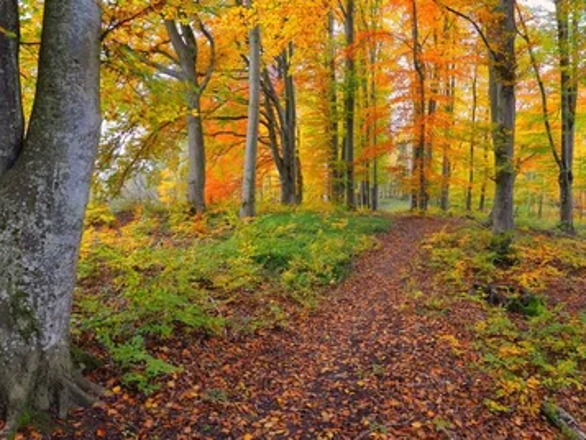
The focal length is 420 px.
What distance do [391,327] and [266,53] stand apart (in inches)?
392

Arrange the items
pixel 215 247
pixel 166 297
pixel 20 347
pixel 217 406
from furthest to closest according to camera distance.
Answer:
pixel 215 247, pixel 166 297, pixel 217 406, pixel 20 347

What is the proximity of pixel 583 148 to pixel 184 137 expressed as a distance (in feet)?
92.5

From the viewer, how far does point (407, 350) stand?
16.9 feet

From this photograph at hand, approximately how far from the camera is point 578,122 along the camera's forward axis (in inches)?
776

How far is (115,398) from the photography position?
3.73 m

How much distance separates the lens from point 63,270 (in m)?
3.41

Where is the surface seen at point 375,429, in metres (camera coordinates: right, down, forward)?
(0.73, 1.83, 3.58)

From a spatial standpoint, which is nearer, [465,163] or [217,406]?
[217,406]

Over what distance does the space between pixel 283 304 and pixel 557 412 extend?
13.4ft

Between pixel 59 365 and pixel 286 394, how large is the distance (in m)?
2.04

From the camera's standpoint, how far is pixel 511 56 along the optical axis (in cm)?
871

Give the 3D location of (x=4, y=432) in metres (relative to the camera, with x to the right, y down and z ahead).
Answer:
(-2.01, 1.49, 3.09)

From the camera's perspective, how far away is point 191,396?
3.95 metres

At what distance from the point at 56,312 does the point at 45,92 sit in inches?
67.3

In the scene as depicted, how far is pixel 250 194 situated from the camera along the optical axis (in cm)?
1150

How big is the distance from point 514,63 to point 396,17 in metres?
11.6

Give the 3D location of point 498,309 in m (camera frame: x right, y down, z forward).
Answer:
(3.25, 1.41, 6.32)

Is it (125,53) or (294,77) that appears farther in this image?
(294,77)

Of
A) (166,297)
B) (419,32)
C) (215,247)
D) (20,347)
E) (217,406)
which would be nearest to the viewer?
(20,347)

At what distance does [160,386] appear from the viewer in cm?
400

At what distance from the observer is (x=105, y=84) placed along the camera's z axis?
5.09 metres

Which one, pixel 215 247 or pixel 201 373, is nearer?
pixel 201 373
